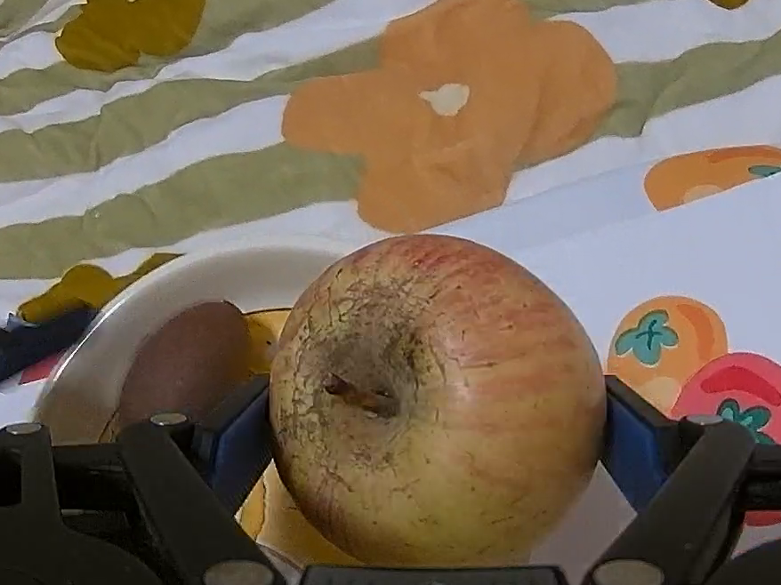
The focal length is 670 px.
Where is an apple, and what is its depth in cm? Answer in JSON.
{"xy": [437, 389], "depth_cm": 10.1}
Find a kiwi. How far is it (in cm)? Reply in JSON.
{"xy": [195, 357], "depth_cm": 21.9}
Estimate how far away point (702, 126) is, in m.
0.475
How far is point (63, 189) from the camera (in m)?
0.631
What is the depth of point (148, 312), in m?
0.250
